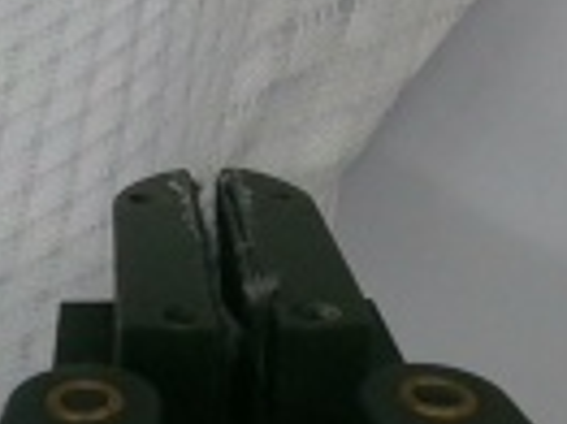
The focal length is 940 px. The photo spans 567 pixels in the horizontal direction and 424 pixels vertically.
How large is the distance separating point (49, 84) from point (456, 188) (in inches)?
2.32

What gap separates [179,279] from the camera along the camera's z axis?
8.5 centimetres

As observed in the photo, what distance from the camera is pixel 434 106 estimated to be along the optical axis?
5.51 inches

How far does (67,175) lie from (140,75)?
0.02 metres

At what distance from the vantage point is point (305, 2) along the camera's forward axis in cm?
11.6

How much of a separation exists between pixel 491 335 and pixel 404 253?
0.02 m

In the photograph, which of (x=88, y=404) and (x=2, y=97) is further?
(x=2, y=97)

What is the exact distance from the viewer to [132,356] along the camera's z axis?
7.8cm

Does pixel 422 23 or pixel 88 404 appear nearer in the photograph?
pixel 88 404

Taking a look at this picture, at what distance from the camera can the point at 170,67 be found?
0.12 m

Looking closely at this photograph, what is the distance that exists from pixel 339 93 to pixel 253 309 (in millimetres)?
43

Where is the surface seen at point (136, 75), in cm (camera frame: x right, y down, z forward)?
(-2.0, -1.9, 12.7)

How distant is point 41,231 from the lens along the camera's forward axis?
0.388ft

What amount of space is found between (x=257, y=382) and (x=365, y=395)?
0.01 meters

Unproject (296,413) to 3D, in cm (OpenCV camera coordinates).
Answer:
(0.1, 1.6, 7.8)

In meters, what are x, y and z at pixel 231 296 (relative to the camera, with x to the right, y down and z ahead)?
(-0.005, 0.008, 0.089)

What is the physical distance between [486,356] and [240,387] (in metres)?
0.05

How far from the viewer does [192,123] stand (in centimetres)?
11.7

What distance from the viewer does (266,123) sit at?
0.371ft

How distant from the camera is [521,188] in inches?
5.32
